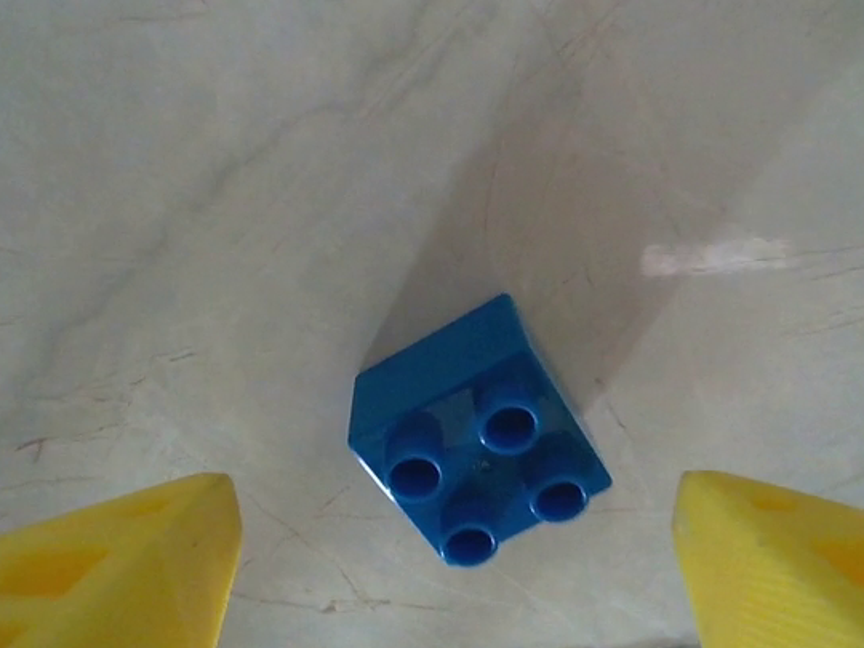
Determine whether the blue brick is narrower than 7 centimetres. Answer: yep
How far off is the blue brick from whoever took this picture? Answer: 9.4 centimetres
